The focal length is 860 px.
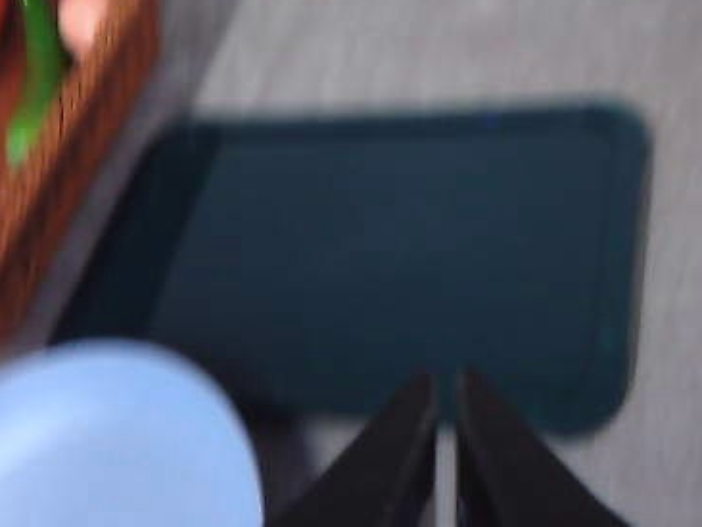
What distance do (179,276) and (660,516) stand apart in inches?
9.39

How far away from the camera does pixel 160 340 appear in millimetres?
404

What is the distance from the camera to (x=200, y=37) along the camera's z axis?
527mm

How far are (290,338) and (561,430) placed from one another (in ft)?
0.407

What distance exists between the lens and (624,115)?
14.52 inches

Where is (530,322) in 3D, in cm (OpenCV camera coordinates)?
(7.0, 2.4, 33.8)

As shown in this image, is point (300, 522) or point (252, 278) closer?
point (300, 522)

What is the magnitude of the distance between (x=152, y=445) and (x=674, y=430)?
0.208 meters

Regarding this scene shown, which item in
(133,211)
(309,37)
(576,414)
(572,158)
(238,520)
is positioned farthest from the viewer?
(309,37)

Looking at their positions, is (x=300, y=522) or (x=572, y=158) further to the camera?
(x=572, y=158)

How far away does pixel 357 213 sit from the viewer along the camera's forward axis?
1.312 ft

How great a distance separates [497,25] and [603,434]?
22.7cm

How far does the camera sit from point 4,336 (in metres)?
0.430

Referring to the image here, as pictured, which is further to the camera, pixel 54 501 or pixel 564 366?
pixel 54 501

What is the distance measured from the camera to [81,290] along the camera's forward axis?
43.8cm

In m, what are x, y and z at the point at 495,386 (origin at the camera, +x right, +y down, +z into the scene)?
(0.055, 0.047, 0.330)

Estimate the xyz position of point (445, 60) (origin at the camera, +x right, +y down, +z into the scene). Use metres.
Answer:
(0.049, -0.105, 0.437)

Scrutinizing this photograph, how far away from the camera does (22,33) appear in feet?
1.862

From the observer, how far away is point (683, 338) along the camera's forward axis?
31.7 cm

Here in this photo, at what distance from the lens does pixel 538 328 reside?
335mm

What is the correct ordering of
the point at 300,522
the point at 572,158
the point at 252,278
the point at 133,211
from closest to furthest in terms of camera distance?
the point at 300,522, the point at 572,158, the point at 252,278, the point at 133,211

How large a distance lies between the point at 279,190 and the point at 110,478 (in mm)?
146

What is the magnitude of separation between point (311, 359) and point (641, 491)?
14.1cm
